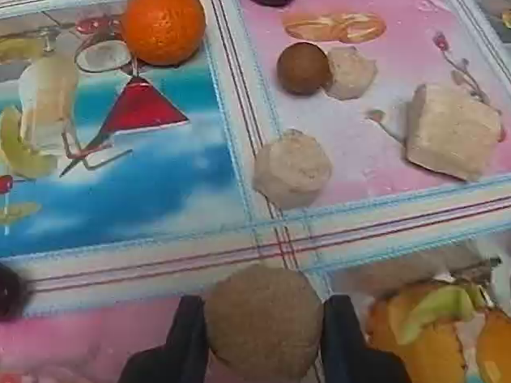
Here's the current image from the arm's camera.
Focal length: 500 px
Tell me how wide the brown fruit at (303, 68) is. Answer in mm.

21mm

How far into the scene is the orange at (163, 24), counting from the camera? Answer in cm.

18.3cm

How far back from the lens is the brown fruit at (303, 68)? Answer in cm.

19.1cm

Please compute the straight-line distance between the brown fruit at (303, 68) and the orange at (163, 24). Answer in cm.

5.7cm

